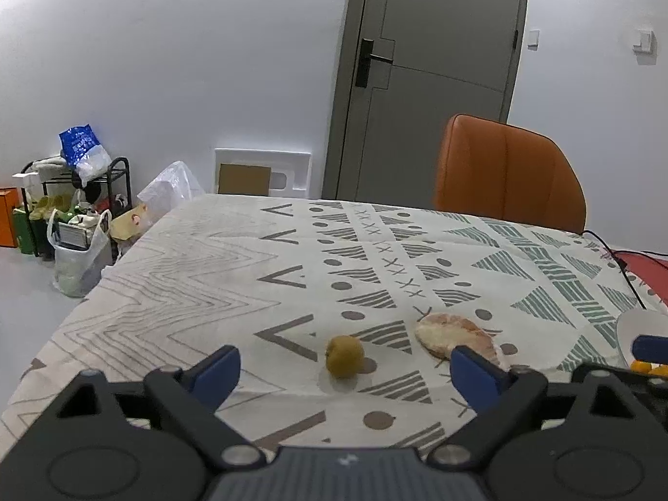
Question: Grasp planning: width of the small yellow-green fruit?
Answer: 0.025 m.

Question: how far away is the rack from the camera in this shot
Answer: 1.420 m.

Question: Work out whether the orange chair or the small yellow-green fruit is the more distant one.
Answer: The orange chair.

